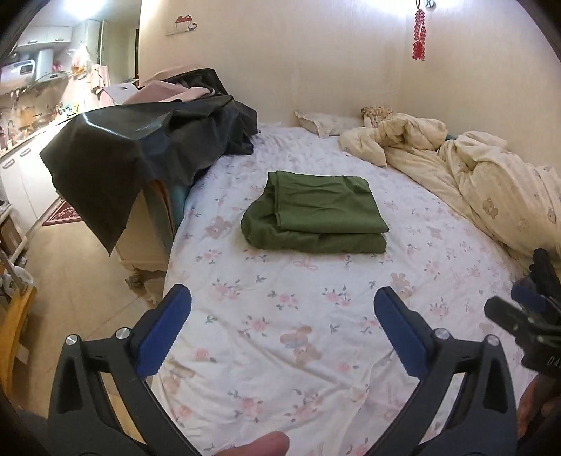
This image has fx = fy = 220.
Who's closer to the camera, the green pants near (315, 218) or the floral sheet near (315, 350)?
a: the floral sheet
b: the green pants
a
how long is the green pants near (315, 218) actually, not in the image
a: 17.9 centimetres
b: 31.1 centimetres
b
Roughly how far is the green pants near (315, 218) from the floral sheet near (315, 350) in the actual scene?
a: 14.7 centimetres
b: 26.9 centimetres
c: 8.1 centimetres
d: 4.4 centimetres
b
